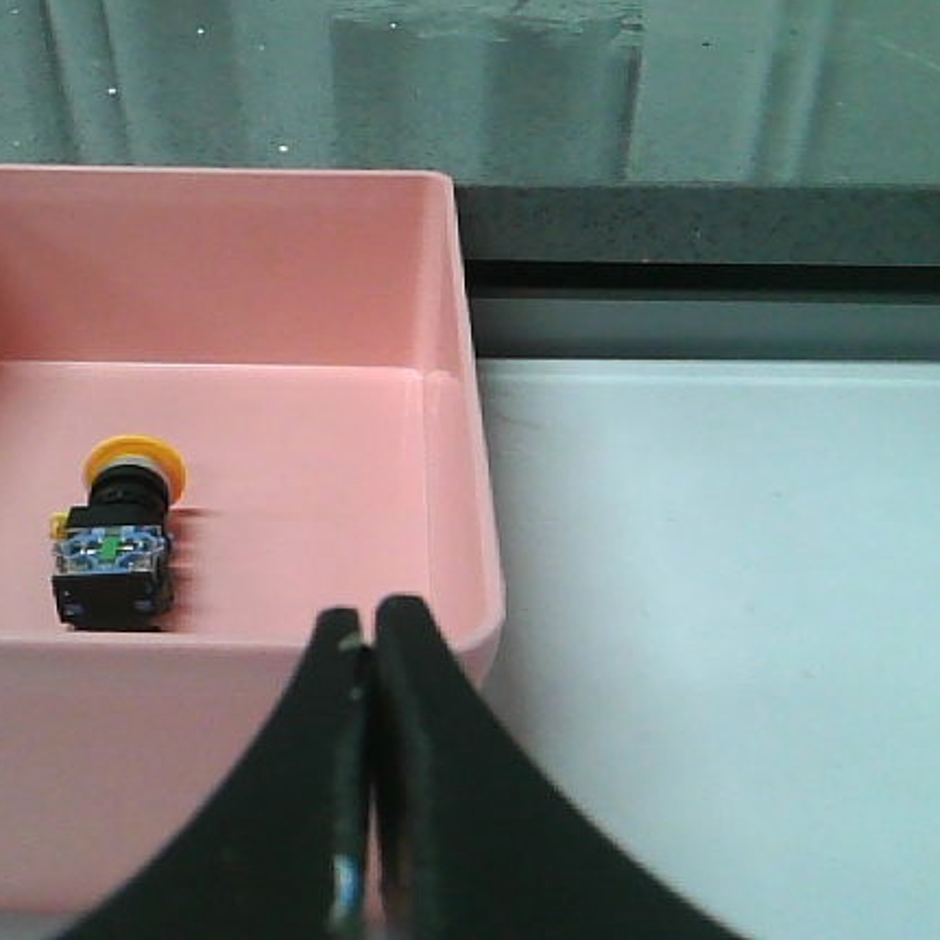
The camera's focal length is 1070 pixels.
Straight-line range from the fingertips to the button at (123, 535): 10.6 inches.
